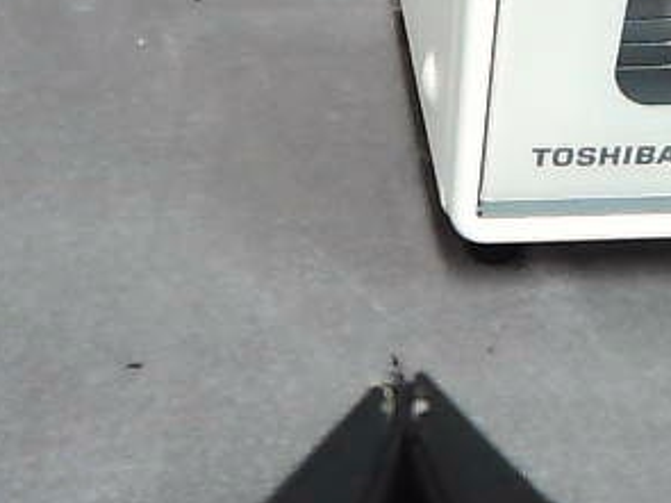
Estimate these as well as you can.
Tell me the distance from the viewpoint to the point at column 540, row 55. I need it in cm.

~24.9 cm

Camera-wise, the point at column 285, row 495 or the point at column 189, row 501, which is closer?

the point at column 285, row 495

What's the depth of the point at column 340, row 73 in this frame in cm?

~41.9 cm

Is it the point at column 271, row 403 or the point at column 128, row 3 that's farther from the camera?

the point at column 128, row 3

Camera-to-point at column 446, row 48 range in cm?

~28.7 cm

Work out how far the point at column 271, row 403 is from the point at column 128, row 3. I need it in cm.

~25.7 cm

